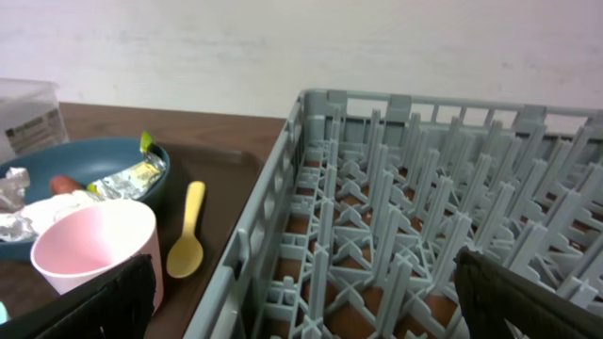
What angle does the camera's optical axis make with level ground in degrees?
31°
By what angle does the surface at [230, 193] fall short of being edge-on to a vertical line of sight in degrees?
90°
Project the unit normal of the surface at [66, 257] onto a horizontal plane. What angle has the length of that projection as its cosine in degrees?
15°
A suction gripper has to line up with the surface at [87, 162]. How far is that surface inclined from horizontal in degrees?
55°
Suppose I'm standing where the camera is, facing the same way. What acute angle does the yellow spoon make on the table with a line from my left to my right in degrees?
82°
